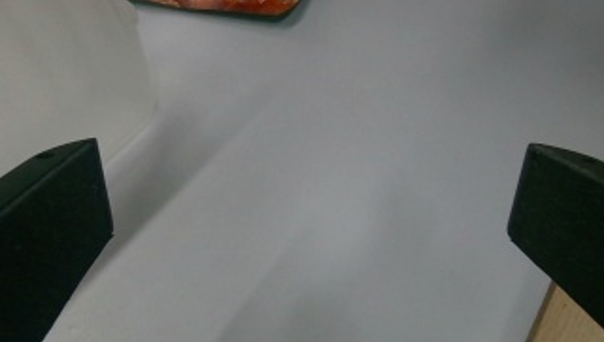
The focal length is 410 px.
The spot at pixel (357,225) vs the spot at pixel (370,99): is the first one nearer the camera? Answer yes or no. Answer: Yes
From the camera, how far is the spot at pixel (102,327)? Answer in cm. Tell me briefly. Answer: Looks like 14.1 cm.
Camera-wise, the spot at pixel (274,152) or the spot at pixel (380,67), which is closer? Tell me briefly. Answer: Should be the spot at pixel (274,152).
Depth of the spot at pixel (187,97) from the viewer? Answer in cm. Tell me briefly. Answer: About 20.8 cm.
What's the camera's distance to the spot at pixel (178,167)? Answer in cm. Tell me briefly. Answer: 18.2 cm, roughly.
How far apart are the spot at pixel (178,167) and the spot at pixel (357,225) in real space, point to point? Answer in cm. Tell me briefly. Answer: Just about 8.3 cm.
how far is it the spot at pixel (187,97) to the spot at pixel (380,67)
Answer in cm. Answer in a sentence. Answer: My estimate is 10.2 cm.
